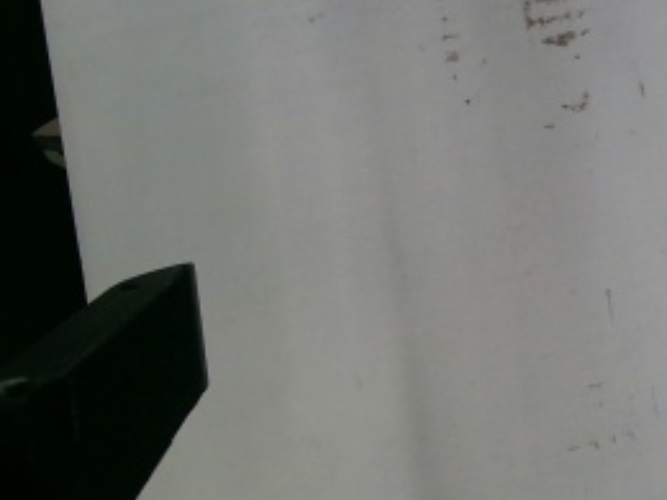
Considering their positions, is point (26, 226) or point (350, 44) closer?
point (350, 44)

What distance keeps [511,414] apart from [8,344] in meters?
0.306

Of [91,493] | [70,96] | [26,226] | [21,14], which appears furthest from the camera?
[21,14]

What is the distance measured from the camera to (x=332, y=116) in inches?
10.48

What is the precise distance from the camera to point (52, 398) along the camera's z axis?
0.065m

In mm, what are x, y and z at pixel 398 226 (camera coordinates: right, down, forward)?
(31, -11, 261)

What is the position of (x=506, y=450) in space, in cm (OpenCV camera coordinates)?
(8.1, 9.4, 25.2)

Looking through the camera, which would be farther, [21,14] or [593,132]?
[21,14]

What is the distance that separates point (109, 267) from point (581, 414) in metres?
0.229

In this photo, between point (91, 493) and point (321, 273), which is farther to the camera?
point (321, 273)

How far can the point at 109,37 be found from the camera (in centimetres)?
27.5

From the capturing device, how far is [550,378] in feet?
0.827

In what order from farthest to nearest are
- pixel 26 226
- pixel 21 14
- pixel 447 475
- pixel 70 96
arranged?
pixel 21 14, pixel 26 226, pixel 70 96, pixel 447 475

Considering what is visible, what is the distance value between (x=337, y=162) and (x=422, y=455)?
5.59 inches

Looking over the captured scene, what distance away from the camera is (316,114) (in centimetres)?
26.7

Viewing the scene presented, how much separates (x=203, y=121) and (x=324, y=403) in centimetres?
14.2

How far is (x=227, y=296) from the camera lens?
0.265 metres

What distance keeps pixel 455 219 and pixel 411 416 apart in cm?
9.5

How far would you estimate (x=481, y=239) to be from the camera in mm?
258

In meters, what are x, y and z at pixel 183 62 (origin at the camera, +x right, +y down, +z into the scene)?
(-0.069, -0.088, 0.272)

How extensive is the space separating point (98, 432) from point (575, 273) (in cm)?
23.3

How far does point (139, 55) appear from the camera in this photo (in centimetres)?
27.4

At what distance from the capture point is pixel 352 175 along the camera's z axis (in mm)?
264
